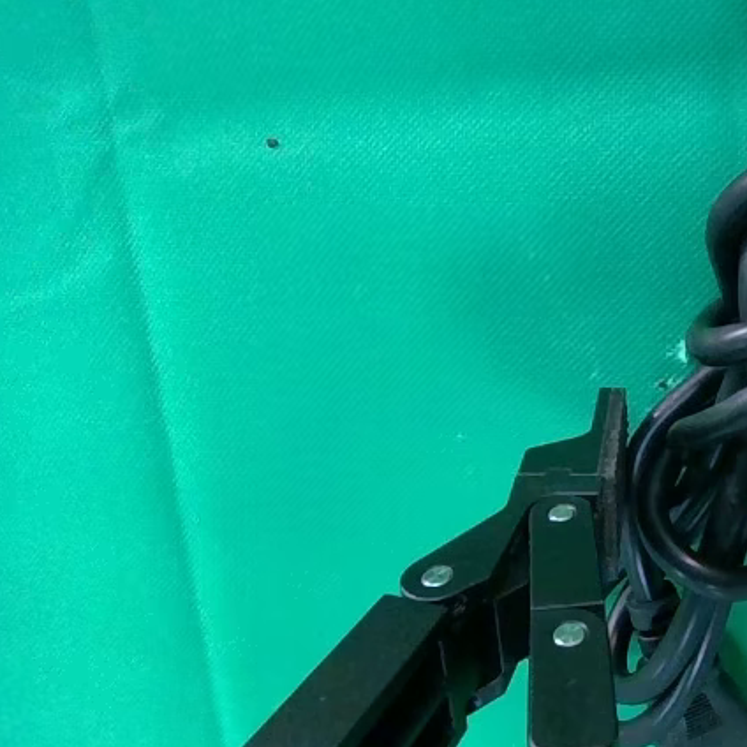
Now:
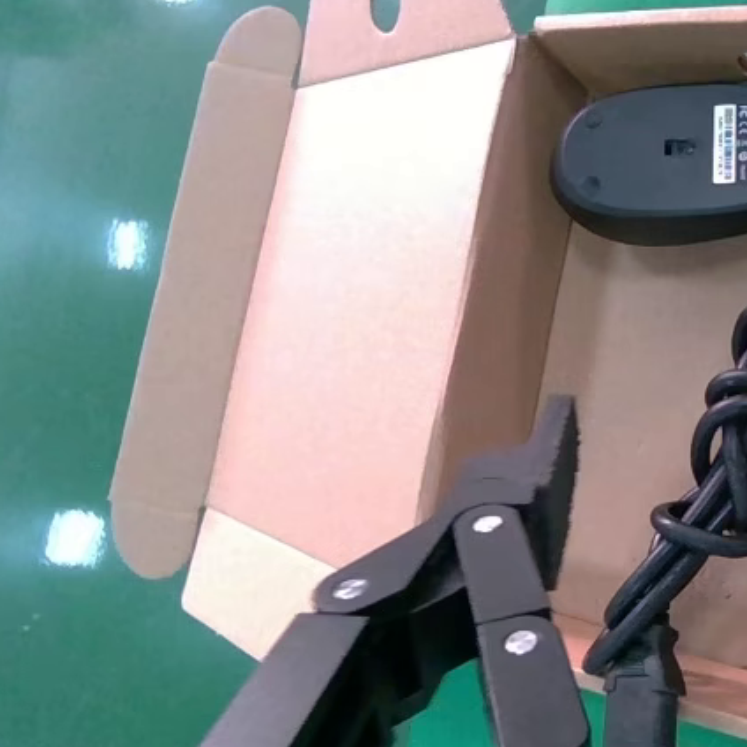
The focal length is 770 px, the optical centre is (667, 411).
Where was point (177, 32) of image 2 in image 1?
out of view
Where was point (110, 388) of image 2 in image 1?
out of view
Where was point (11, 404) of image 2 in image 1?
out of view
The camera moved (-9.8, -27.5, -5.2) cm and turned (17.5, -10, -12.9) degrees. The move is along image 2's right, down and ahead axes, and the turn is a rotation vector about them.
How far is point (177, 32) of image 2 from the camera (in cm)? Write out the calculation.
Match in image 1: out of view, so can't triangulate
Estimated depth ≈ 44.0 cm
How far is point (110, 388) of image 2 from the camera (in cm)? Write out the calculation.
Match in image 1: out of view, so can't triangulate
Estimated depth ≈ 43.0 cm
